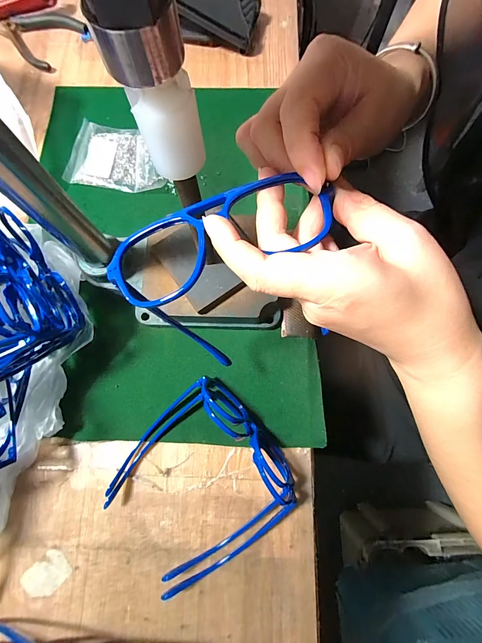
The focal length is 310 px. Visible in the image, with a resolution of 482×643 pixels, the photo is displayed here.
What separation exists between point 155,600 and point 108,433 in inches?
5.70

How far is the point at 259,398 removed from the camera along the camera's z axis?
302 mm

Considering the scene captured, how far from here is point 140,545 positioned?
0.275m

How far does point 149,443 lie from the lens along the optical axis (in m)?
0.291

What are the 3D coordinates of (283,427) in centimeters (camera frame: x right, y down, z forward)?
(4.2, 10.2, 29.3)

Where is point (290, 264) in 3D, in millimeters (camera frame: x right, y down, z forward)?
(22, -24, 130)

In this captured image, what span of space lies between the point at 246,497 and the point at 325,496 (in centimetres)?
79.7

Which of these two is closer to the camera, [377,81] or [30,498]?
[377,81]

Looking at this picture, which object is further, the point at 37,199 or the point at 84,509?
the point at 84,509

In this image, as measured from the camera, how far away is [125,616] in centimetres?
26.2

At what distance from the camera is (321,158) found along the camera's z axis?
140 millimetres

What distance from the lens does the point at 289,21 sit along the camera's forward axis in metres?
0.410

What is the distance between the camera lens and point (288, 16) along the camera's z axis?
1.351ft

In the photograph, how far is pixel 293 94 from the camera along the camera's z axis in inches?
5.49

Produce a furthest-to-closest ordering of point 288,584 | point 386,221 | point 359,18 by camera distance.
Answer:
point 359,18
point 288,584
point 386,221

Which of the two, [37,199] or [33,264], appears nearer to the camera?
[37,199]

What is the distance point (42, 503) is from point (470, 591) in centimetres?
63.1

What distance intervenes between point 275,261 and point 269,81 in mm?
376

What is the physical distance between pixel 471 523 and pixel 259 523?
16.1cm

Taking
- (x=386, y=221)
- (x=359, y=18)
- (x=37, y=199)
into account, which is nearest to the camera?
(x=386, y=221)

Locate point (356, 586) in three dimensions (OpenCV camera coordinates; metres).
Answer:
(0.211, 0.480, 0.550)

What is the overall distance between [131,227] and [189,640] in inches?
15.48

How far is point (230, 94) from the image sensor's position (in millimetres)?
385
